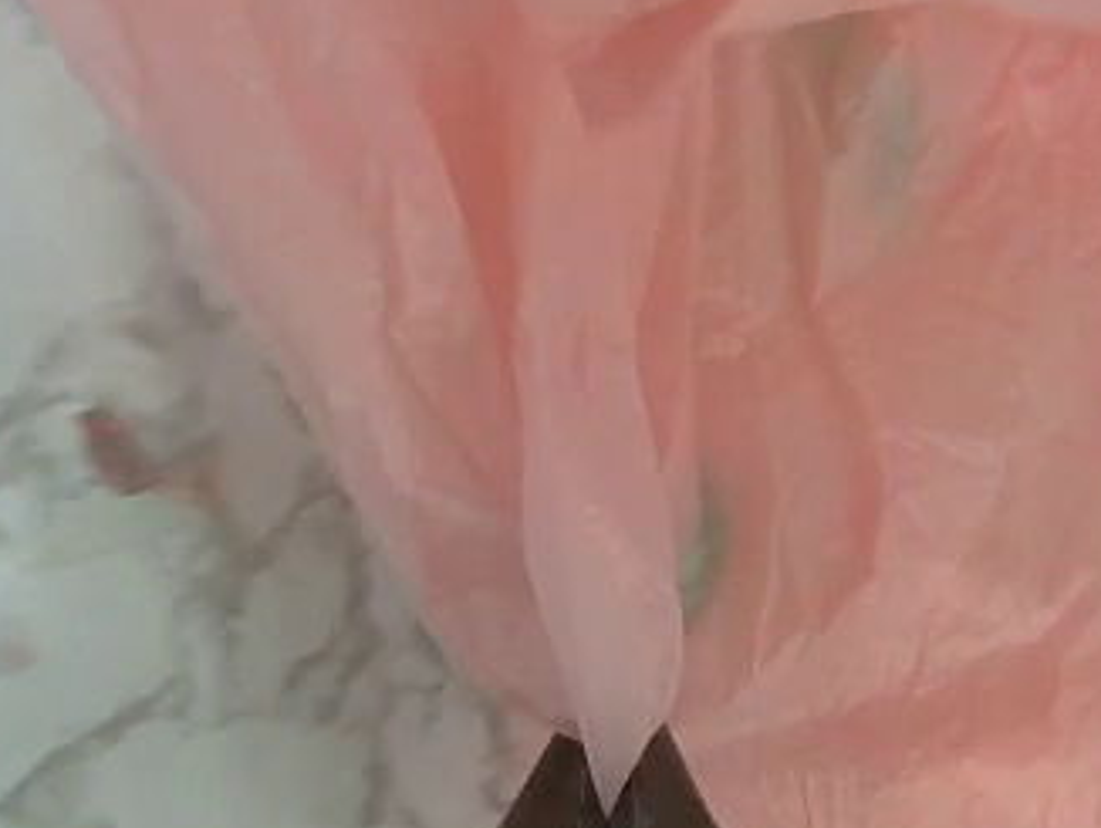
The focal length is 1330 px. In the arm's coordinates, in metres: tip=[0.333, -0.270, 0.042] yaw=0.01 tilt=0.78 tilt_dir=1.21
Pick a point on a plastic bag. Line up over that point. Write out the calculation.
Plastic bag: pixel (1045, 447)
Spot straight below the gripper: (535, 691)
Offset right in the picture ≈ 0.073 m
Offset up in the picture ≈ 0.031 m
Picture right, in the arm's axes = (cos(yaw), sin(yaw)) = (cos(0.01), sin(0.01)) = (1.000, 0.010)
Picture up, in the arm's axes = (-sin(yaw), cos(yaw)) = (-0.010, 1.000)
Move = offset right × picture right + offset up × picture up = 0.073 × (1.000, 0.010) + 0.031 × (-0.010, 1.000) = (0.073, 0.032) m
Target = tip + move = (0.333, -0.270) + (0.073, 0.032) = (0.406, -0.238) m
Distance to move = √(0.073² + 0.032²) = 0.080 m
Lined up already (within 0.02 m)? 0.080 ≥ 0.02, so no
